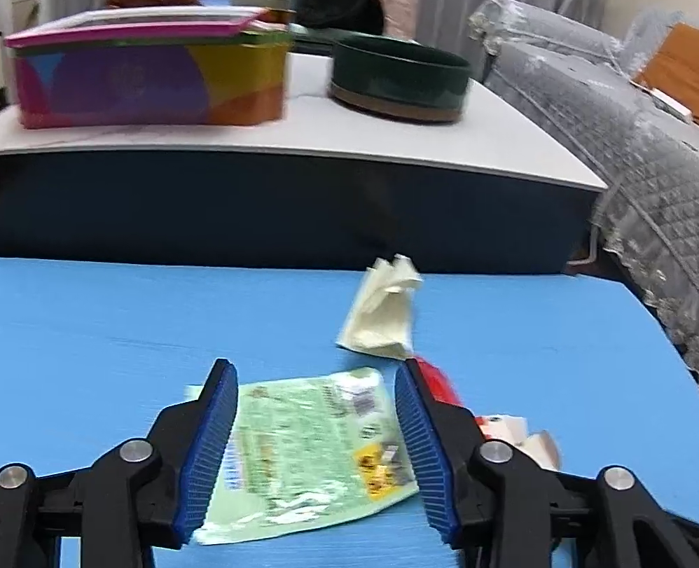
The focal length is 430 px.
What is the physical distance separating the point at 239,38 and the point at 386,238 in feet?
0.634

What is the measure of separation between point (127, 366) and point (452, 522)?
24.1 centimetres

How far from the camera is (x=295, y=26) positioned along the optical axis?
0.624m

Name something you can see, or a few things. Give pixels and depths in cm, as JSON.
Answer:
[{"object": "flat green wrapper", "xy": [312, 455], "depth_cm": 22.6}, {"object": "dark green bowl", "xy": [398, 76], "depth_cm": 34.2}, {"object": "blue mat", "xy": [36, 366], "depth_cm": 22.8}, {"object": "cream paper scrap", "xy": [377, 320], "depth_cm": 28.1}, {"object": "low white-topped table", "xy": [274, 139], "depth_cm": 30.1}, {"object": "colourful box", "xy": [148, 76], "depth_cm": 27.0}]

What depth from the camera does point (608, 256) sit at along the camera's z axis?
0.998 metres

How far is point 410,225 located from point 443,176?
4.9 centimetres

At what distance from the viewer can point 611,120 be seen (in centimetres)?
89.7

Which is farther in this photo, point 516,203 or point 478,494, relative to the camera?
point 516,203

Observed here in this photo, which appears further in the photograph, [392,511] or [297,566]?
[392,511]

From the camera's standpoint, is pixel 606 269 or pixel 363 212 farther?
pixel 606 269

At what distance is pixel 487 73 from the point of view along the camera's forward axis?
1.553 m

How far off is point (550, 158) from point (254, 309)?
30.4 centimetres

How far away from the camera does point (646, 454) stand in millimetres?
246

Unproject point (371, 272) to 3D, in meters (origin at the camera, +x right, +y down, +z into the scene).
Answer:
(0.018, -0.009, 0.344)

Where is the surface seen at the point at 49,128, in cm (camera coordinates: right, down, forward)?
(-25.2, -12.9, 28.2)

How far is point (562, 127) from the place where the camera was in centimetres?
111.6

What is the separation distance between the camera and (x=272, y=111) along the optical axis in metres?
0.321

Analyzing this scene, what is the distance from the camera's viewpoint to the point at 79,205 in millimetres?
292
